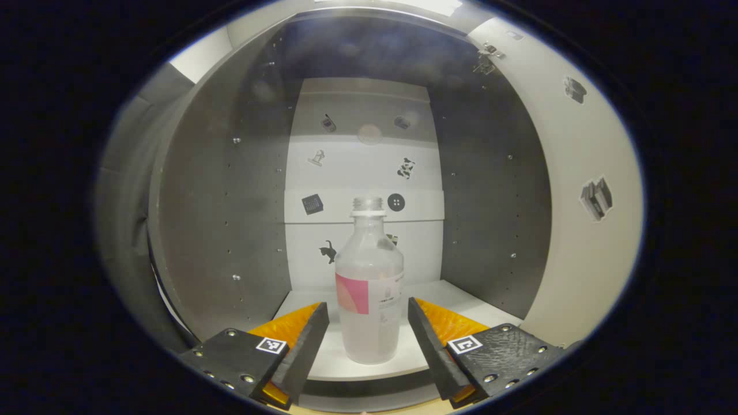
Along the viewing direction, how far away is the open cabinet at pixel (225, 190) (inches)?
In this image, the depth of the open cabinet at pixel (225, 190) is roughly 5.9 in.

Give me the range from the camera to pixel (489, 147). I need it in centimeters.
The estimated depth of pixel (489, 147) from the camera is 25.5 cm.

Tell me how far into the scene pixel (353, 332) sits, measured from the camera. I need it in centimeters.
Measured from the camera, pixel (353, 332) is 13.9 cm away.

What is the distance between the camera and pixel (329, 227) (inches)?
Pixel (329, 227) appears at a camera distance of 15.6 in.

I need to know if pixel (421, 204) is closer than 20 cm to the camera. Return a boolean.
false

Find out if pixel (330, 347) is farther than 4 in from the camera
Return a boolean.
true

